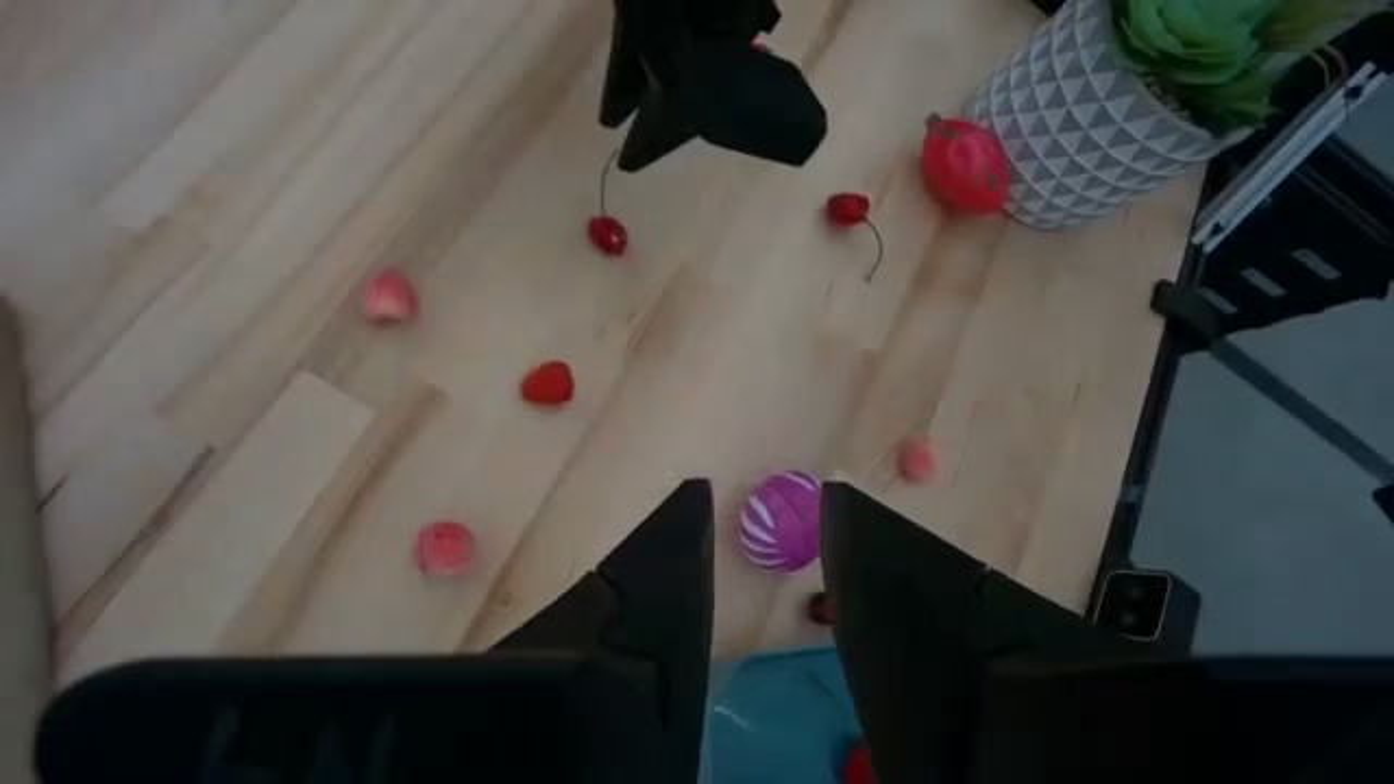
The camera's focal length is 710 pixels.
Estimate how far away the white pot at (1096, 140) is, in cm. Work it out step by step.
True size: about 12.2 cm
Opposite edges: (1013, 57), (1142, 192)
Size in the image = sqrt((1142 - 1013)^2 + (192 - 57)^2) = 187 px
Depth = focal length * true size / size in the image = 710 * 12.2 / 187 = 46.3 cm
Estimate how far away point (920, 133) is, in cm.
50.5
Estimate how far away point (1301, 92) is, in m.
0.527
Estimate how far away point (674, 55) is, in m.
0.298
